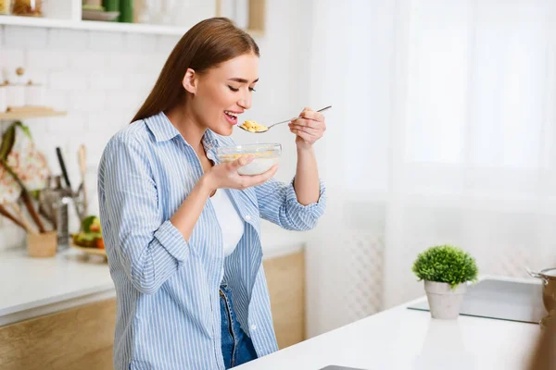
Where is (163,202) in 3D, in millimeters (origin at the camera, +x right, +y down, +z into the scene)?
(-265, 40, 1779)

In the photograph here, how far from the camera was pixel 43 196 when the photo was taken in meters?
3.10

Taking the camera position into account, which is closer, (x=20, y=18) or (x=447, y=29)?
(x=20, y=18)

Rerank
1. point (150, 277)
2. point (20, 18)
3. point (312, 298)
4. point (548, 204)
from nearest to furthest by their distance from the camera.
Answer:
point (150, 277), point (20, 18), point (548, 204), point (312, 298)

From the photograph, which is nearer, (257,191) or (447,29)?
(257,191)

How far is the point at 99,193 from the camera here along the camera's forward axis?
1825 millimetres

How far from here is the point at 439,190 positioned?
11.2 ft

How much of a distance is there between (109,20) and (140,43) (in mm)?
466

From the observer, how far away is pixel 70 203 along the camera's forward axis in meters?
3.26

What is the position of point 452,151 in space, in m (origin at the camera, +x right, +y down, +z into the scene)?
(0.77, -0.15, 3.38)

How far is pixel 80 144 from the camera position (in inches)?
129

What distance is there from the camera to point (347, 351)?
71.2 inches

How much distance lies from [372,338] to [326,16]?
2.07 metres

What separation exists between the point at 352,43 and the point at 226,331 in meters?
1.99

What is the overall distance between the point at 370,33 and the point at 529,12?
72 cm

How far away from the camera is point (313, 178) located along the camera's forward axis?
2076 mm

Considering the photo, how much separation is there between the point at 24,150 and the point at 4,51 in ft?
1.29

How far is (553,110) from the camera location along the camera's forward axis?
3135 mm

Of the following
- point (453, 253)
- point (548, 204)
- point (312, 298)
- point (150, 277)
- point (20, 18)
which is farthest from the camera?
point (312, 298)

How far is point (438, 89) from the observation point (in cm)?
339

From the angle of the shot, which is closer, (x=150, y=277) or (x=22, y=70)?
(x=150, y=277)

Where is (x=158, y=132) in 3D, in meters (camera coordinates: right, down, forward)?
(-0.28, -0.12, 1.80)

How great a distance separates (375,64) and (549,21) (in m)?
0.78
